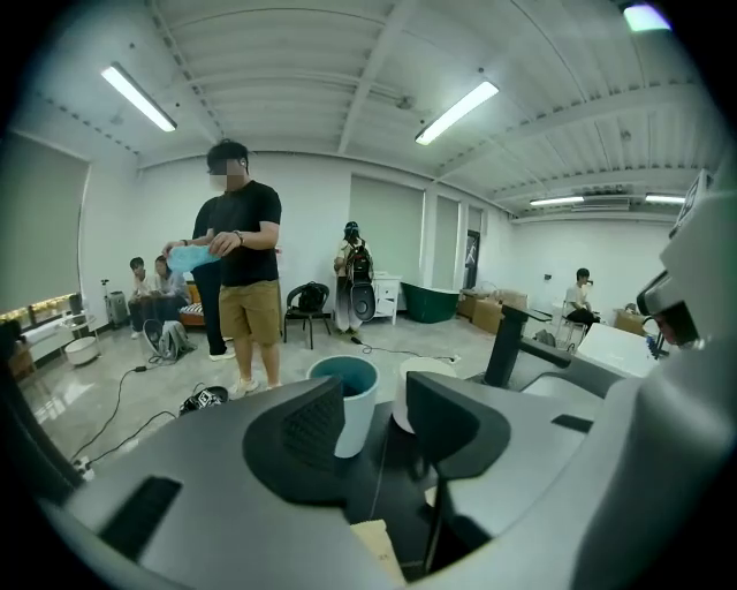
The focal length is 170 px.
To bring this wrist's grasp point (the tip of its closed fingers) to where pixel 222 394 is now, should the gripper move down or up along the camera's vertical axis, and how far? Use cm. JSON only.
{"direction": "down", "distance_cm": 65.6}

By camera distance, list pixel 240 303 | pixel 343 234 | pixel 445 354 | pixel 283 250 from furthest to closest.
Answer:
pixel 343 234, pixel 283 250, pixel 445 354, pixel 240 303

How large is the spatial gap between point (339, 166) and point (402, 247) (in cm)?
181.5

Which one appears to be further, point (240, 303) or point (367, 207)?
point (367, 207)

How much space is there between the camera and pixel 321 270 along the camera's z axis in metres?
2.67

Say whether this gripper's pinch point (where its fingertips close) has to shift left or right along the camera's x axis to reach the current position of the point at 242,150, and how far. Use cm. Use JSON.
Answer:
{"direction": "left", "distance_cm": 70.2}

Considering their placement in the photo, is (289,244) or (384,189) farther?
(384,189)

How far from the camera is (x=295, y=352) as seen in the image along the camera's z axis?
1.75 metres

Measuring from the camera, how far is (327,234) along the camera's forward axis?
2.61 meters

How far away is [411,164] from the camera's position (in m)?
2.62

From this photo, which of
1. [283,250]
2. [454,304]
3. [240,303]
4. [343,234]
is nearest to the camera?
[240,303]

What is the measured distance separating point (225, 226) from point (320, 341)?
161.3 cm

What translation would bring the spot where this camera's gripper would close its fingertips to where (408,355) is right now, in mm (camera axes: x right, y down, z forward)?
(422, 656, 1734)

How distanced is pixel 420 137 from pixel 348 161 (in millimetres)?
1353

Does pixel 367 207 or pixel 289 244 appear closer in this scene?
pixel 289 244

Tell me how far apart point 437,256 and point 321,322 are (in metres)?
2.65

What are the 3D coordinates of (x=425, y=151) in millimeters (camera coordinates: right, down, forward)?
(910, -2289, 2304)

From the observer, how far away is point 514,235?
4.16 metres

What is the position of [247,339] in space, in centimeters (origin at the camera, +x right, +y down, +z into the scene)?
(-83.3, 32.3, 101.7)

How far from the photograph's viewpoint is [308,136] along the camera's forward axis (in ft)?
6.51

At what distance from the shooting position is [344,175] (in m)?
2.53

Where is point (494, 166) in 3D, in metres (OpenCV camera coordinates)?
(2.203, -2.215, 2.269)

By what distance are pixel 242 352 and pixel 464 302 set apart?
3569 millimetres

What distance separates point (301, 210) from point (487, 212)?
4.28 metres

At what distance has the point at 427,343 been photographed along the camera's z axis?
6.979 feet

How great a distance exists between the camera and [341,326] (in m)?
2.21

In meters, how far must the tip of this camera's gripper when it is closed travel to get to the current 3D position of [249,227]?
1.00
